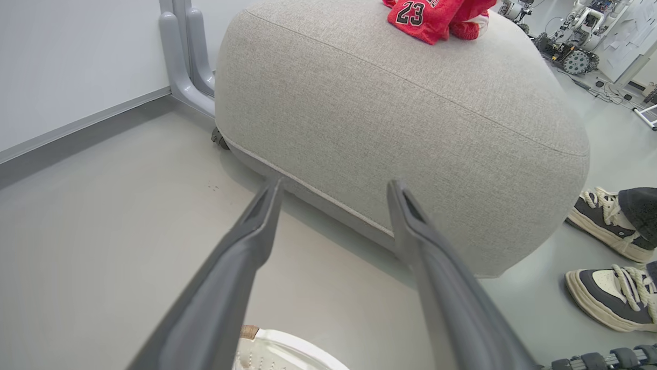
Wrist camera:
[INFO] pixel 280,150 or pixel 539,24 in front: pixel 280,150
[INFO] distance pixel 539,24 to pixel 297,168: 147 inches
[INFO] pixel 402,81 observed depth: 12 inches
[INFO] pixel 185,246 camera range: 17 inches
